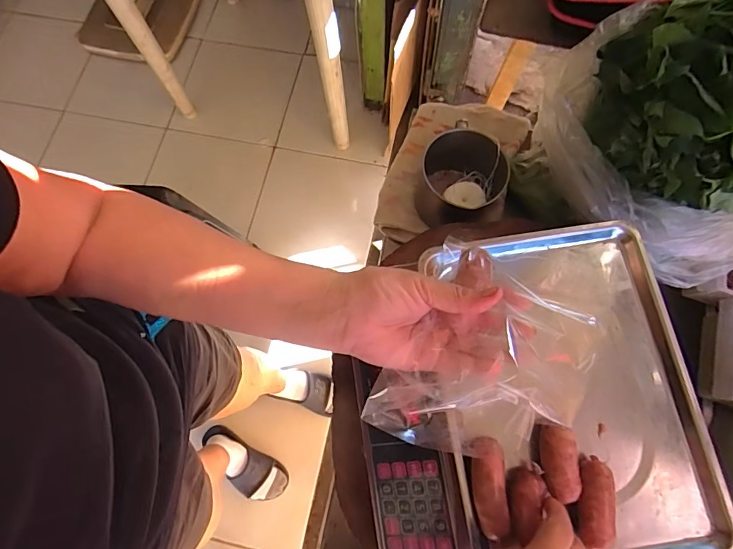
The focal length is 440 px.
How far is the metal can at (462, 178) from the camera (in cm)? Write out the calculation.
Edges: (457, 123), (457, 222)
Physical span ~ 14.8 cm
Span in pixels = 222 - 123 = 99 px
Depth = focal length * physical span / span in pixels = 440 * 14.8 / 99 = 65.8 cm
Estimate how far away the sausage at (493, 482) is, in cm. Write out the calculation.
Edges: (485, 437), (494, 541)
Physical span ~ 9.3 cm
Span in pixels = sqrt((494 - 485)**2 + (541 - 437)**2) = 104 px
Depth = focal length * physical span / span in pixels = 440 * 9.3 / 104 = 39.3 cm
